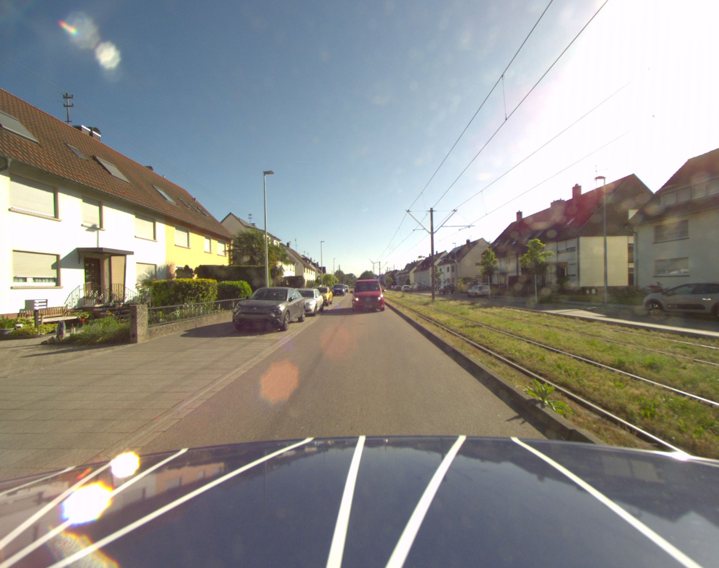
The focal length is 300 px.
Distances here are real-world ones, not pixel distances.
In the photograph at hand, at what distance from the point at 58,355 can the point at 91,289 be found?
7434mm

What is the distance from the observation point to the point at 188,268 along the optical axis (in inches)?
819

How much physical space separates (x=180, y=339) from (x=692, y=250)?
30.9 m

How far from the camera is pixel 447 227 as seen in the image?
867 inches

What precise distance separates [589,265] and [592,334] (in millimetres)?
27290

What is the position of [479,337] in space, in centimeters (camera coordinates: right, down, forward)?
(369, 163, 904)

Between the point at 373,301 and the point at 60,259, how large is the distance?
14.2m

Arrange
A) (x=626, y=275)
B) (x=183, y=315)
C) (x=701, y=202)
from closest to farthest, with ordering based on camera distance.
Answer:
(x=183, y=315), (x=701, y=202), (x=626, y=275)

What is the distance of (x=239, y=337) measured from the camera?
385 inches

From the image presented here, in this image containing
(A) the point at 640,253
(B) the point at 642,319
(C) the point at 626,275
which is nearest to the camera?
(B) the point at 642,319

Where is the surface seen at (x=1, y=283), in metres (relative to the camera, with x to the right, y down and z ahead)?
(-12.07, 0.00, 10.11)

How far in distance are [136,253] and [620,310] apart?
1074 inches

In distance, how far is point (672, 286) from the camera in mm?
21576

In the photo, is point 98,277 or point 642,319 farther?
point 98,277

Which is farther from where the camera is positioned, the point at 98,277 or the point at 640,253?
the point at 640,253

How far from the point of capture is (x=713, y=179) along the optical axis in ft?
63.2

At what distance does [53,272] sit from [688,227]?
36.4 m

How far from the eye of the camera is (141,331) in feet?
27.1

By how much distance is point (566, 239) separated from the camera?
32481 mm

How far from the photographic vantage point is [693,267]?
2023 centimetres

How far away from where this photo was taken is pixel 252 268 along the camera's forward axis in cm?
1863

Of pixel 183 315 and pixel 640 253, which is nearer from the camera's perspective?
pixel 183 315

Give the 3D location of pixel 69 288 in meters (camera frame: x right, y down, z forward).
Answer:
(-12.01, 0.19, 12.41)
